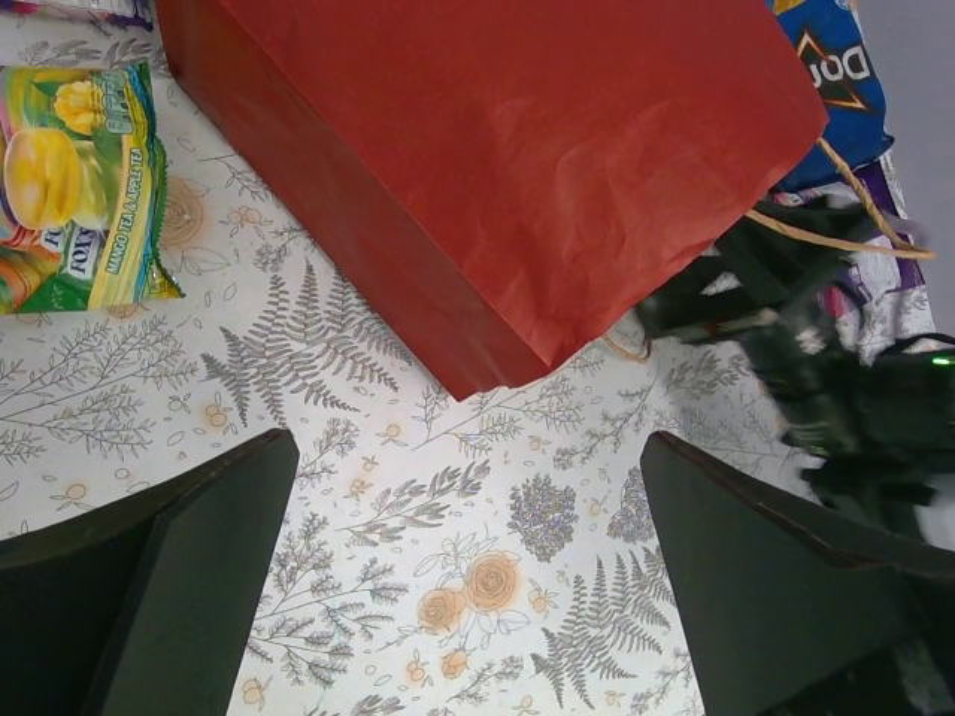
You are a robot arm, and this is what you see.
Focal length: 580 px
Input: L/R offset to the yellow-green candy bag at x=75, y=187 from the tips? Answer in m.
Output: Left by 0.200 m.
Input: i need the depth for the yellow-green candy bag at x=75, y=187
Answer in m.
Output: 0.290 m.
